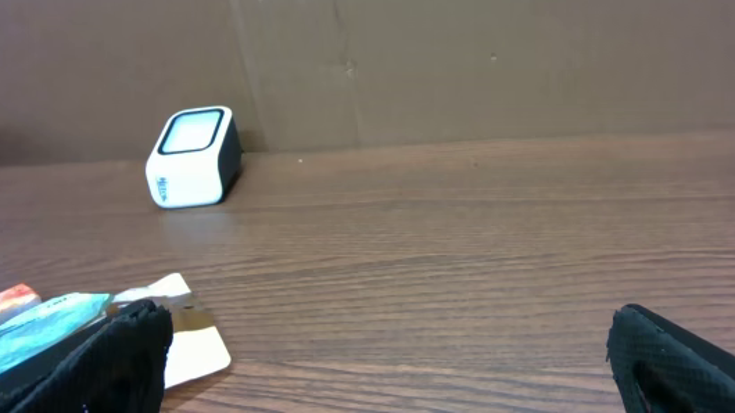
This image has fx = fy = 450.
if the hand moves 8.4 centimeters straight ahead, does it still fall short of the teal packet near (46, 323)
yes
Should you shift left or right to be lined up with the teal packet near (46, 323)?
left
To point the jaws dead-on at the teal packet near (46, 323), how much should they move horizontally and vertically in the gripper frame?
25.0 centimeters to the left, 16.4 centimeters down
